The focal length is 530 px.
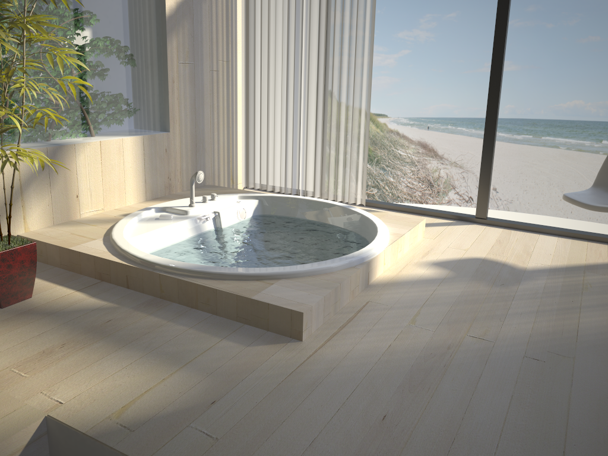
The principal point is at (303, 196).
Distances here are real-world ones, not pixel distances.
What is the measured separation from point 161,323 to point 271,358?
55 centimetres

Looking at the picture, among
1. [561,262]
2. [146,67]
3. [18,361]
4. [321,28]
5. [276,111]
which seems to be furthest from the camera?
[276,111]

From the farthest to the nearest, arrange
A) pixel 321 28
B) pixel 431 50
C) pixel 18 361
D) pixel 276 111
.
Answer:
1. pixel 431 50
2. pixel 276 111
3. pixel 321 28
4. pixel 18 361

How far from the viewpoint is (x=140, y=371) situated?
1.85m

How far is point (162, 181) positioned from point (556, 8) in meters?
11.7

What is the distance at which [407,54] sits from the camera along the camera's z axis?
1323cm

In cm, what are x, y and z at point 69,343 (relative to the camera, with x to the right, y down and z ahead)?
(-91, 57, 203)

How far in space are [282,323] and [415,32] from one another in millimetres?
12245

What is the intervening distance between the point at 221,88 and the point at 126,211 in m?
1.39

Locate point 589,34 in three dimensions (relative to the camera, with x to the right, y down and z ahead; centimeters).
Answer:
(652, -371, 1202)

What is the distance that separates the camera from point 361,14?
3.87 meters

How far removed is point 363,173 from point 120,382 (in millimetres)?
2707

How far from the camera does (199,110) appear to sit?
4096 millimetres

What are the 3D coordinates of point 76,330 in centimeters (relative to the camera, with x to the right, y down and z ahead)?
(-92, 54, 213)

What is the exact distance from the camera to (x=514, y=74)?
1283 centimetres

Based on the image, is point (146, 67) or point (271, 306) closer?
point (271, 306)

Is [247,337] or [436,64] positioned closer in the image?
[247,337]

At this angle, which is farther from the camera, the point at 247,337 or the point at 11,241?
the point at 11,241

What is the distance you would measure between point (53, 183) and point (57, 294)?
868 mm

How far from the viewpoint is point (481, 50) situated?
510 inches

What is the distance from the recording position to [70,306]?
2345mm

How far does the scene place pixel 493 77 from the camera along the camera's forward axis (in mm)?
3599

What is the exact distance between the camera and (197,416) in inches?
63.8
